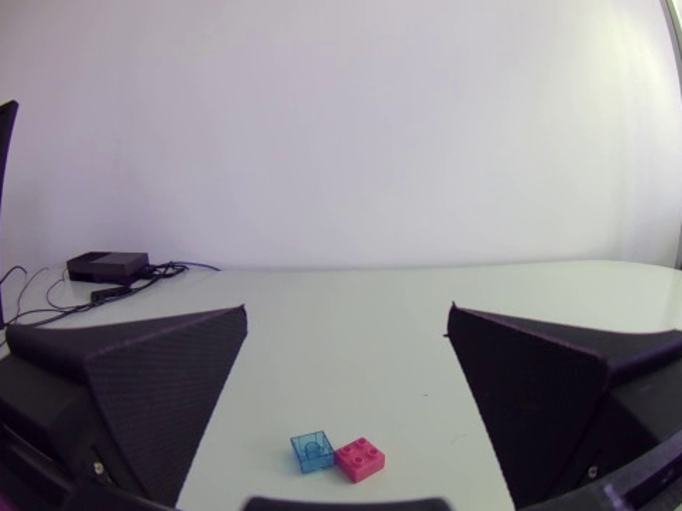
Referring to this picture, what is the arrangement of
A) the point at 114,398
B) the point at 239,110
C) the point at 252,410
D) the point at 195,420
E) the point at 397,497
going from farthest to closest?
1. the point at 239,110
2. the point at 252,410
3. the point at 397,497
4. the point at 195,420
5. the point at 114,398

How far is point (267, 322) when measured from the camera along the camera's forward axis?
53.1 centimetres

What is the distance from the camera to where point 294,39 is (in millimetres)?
650

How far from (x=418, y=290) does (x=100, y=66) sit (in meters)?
1.09

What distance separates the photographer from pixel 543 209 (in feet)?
2.54

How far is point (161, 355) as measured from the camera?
6.2cm

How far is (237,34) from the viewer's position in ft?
2.10

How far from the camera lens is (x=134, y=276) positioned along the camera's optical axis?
69.1 centimetres

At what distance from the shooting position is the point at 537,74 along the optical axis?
0.67 metres

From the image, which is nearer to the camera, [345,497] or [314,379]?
[345,497]

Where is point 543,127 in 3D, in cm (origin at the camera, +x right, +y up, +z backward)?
(55.8, 34.2, -70.8)

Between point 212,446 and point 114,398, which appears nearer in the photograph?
point 114,398

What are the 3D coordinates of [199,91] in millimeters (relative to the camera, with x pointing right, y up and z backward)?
(-360, 407, -683)

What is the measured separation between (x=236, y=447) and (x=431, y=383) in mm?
233

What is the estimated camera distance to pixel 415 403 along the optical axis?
329mm

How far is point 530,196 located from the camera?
2.505 ft

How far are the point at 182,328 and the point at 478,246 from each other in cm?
83.4

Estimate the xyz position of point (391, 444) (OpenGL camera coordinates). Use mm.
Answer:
(48, -184, -271)

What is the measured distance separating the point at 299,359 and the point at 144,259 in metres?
0.58

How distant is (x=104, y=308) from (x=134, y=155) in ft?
1.43

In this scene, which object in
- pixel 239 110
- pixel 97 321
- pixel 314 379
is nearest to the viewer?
pixel 314 379

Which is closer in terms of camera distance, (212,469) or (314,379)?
(212,469)

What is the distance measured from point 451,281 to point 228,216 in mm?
563
